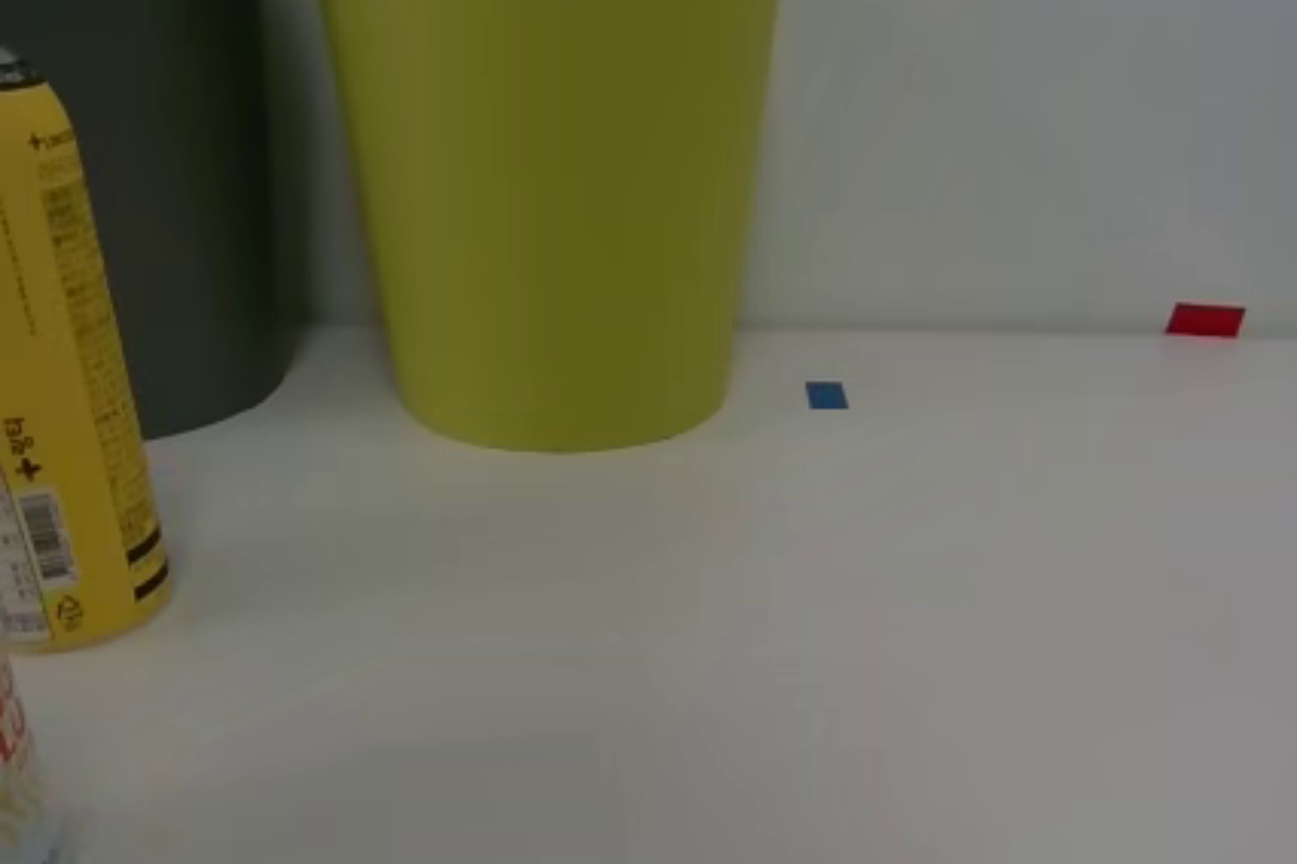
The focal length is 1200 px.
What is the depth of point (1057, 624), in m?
0.42
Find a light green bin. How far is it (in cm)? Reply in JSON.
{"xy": [553, 129], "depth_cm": 44.6}
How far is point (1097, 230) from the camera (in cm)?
66.9
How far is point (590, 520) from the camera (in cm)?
47.0
